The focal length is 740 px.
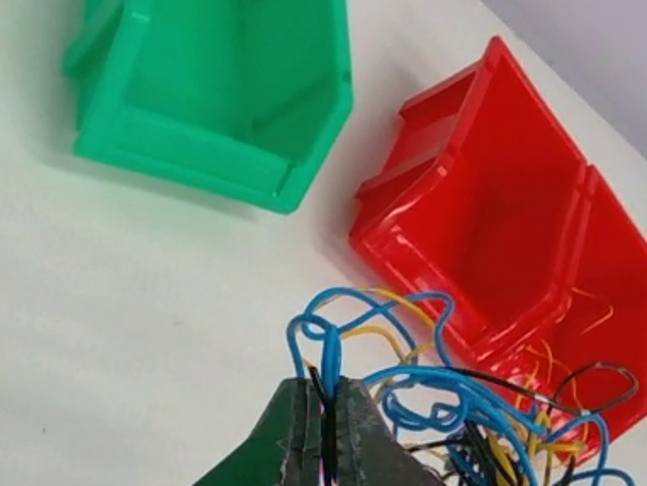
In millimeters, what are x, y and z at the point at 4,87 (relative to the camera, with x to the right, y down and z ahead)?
(-146, -70, 346)

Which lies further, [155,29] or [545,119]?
[545,119]

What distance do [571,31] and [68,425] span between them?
23.17 inches

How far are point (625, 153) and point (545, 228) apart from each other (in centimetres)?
31.4

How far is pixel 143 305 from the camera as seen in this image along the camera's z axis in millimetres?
357

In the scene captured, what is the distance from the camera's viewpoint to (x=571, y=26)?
700 millimetres

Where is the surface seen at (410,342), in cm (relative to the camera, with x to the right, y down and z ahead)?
(5.5, 6.3, 46.4)

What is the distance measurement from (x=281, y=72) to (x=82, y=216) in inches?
5.36

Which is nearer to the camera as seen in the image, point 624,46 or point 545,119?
point 545,119

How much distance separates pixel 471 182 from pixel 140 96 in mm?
266

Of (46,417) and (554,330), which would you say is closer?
(46,417)

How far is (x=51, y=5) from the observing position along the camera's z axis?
1.233 ft

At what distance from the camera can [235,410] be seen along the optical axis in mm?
372

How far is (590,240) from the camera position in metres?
0.569

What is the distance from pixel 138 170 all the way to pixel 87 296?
63 mm

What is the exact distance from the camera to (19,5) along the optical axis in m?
0.365

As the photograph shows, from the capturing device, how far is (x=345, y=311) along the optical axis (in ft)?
1.445

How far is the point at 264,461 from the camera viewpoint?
0.094 m

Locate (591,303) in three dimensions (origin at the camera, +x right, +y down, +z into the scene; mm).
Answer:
(215, 49, 584)

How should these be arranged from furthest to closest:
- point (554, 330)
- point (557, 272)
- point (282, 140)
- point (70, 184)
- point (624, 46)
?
point (624, 46), point (554, 330), point (557, 272), point (282, 140), point (70, 184)

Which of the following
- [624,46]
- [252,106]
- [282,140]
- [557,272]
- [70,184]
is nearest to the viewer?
[70,184]

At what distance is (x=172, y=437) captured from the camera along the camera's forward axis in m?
0.345
